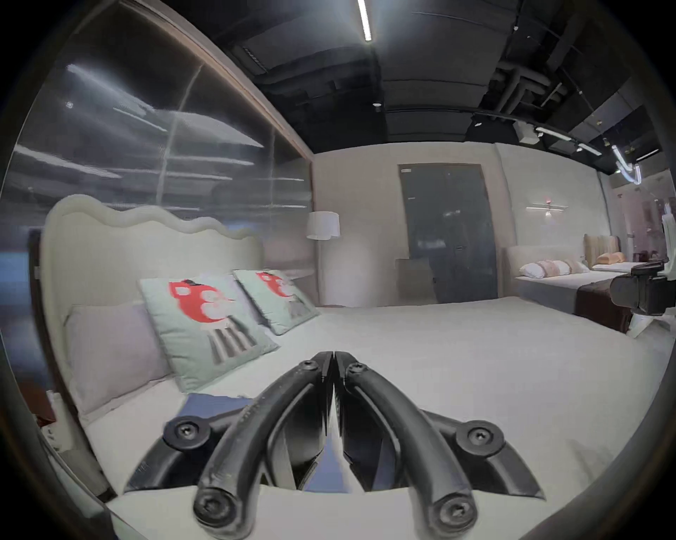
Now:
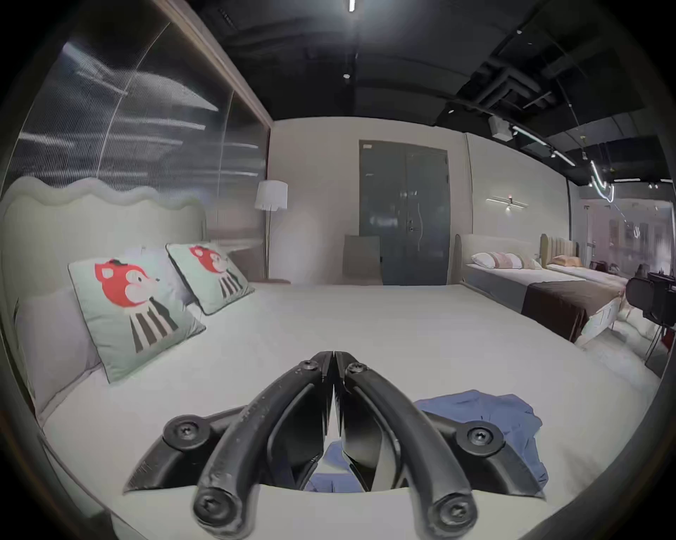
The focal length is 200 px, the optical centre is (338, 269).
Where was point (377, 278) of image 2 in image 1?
[432, 298]
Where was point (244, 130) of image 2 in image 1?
[288, 165]
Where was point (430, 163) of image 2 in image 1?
[466, 179]
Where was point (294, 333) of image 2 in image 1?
[368, 347]
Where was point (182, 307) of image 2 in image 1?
[256, 326]
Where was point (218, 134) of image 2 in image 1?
[266, 169]
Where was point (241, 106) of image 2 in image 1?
[283, 142]
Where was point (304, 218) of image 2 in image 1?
[354, 246]
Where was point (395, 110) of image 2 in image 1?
[426, 131]
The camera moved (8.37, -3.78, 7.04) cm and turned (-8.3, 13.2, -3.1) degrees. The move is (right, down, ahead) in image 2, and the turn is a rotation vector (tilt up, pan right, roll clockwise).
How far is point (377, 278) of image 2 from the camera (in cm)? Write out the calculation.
In image 1: (432, 298)
Lens distortion: too large to triangulate
Depth ≈ 192.7 cm
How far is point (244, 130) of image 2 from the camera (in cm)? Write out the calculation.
In image 1: (288, 165)
Lens distortion: too large to triangulate
Depth ≈ 185.0 cm
